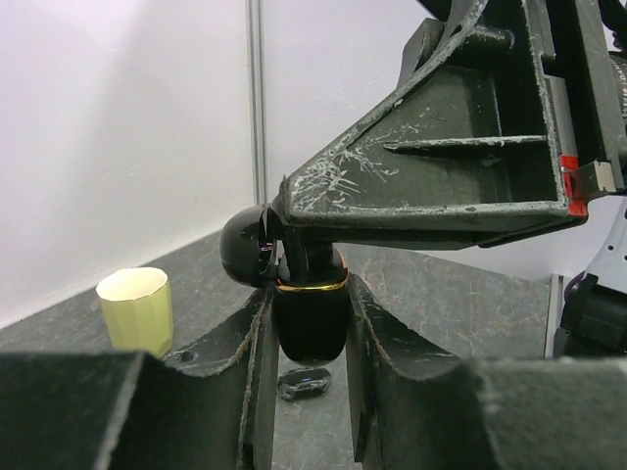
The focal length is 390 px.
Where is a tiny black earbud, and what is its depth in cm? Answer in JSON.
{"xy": [247, 242], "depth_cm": 11.0}
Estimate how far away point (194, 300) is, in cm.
65.2
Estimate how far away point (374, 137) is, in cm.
11.5
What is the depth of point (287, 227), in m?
0.114
